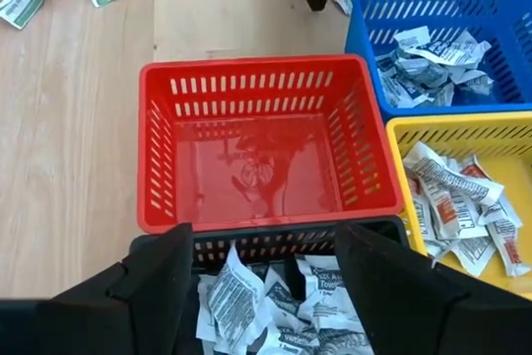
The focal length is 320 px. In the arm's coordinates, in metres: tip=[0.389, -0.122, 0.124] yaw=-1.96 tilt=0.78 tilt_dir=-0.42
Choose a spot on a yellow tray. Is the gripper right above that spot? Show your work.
Yellow tray: pixel (502, 137)
Where the gripper would land: (248, 264)
Offset right in the image ≈ 0.185 m
Offset up in the image ≈ 0.092 m
Image right, in the arm's axes = (cos(yaw), sin(yaw)) = (cos(-1.96), sin(-1.96)) = (-0.379, -0.925)
Image up, in the arm's axes = (-sin(yaw), cos(yaw)) = (0.925, -0.379)
Move = offset right * image right + offset up * image up = 0.185 * (-0.379, -0.925) + 0.092 * (0.925, -0.379) = (0.015, -0.206) m
Goal = tip + move = (0.389, -0.122) + (0.015, -0.206) = (0.404, -0.328) m
Length of the move = sqrt(0.015^2 + (-0.206)^2) = 0.207 m
Lined up (within 0.02 m)? 0.207 >= 0.02, so no
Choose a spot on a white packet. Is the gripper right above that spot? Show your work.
White packet: pixel (237, 304)
Where the gripper would land: (248, 264)
Offset right in the image ≈ -0.005 m
Offset up in the image ≈ -0.019 m
Image right, in the arm's axes = (cos(yaw), sin(yaw)) = (cos(-1.96), sin(-1.96)) = (-0.379, -0.925)
Image up, in the arm's axes = (-sin(yaw), cos(yaw)) = (0.925, -0.379)
Move = offset right * image right + offset up * image up = -0.005 * (-0.379, -0.925) + (-0.019) * (0.925, -0.379) = (-0.016, 0.012) m
Goal = tip + move = (0.389, -0.122) + (-0.016, 0.012) = (0.373, -0.110) m
Length of the move = sqrt((-0.016)^2 + 0.012^2) = 0.02000 m
Lined up (within 0.02 m)? 0.02000 >= 0.02, so no
